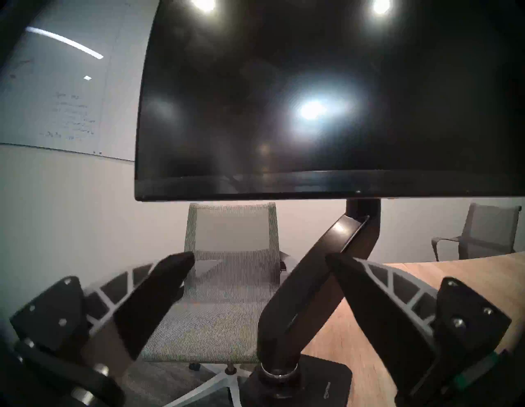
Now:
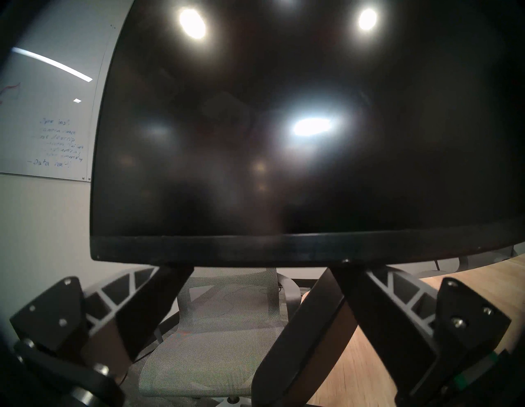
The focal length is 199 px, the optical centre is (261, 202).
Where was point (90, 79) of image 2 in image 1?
[102, 56]
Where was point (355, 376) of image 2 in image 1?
[351, 339]
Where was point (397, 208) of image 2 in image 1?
[389, 143]
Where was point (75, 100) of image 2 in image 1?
[86, 77]
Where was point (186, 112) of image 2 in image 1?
[223, 63]
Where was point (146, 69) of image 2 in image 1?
[189, 30]
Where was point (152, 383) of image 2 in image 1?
[155, 348]
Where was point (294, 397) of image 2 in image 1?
[295, 336]
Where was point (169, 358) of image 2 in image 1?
[173, 325]
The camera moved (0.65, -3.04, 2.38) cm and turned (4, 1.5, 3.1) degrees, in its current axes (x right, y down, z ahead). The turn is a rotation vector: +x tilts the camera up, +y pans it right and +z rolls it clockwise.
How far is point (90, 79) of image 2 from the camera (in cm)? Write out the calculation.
Same point in image 1: (102, 56)
Lens distortion: too large to triangulate
Depth by eye ≈ 101.5 cm
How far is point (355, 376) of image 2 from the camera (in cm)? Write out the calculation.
Same point in image 1: (351, 339)
Lens distortion: too large to triangulate
Depth by eye ≈ 24.0 cm
